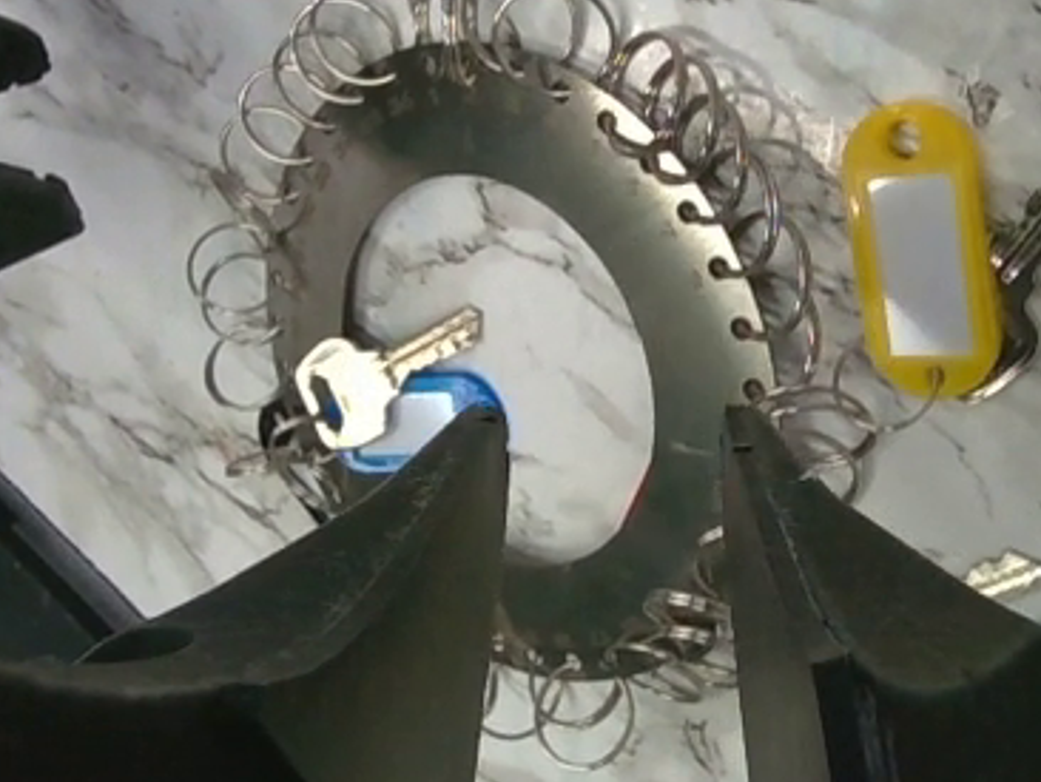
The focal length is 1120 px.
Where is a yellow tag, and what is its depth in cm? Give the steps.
Pixel: (928, 297)
Opposite edges: (901, 104), (944, 397)
Span in pixels = sqrt((944 - 901)^2 + (397 - 104)^2) = 296 px
Real span: about 4.8 cm
Distance from the camera = focal length * real span / span in pixels = 1120 * 4.8 / 296 = 18.2 cm
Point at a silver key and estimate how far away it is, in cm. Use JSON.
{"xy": [348, 382], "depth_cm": 25.8}
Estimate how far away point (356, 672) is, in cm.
7.6
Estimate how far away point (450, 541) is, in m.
0.109
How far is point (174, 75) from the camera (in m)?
0.277
